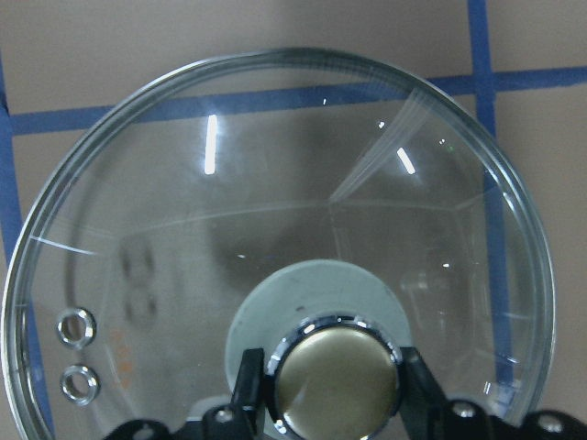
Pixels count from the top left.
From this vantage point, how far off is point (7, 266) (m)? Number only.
0.20
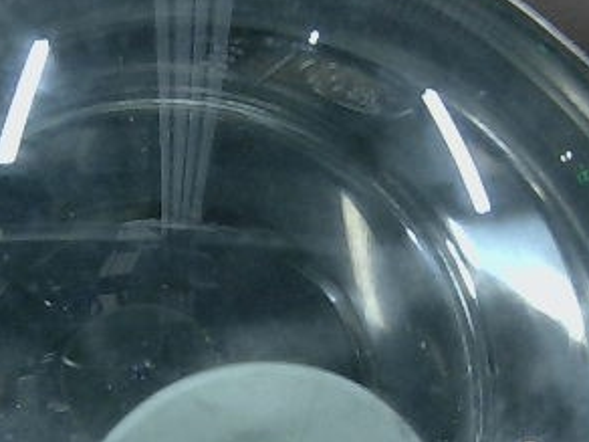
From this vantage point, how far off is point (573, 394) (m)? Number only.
0.22
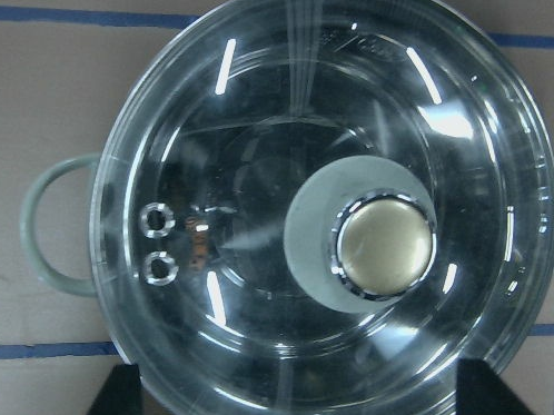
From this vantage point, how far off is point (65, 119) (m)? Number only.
0.36
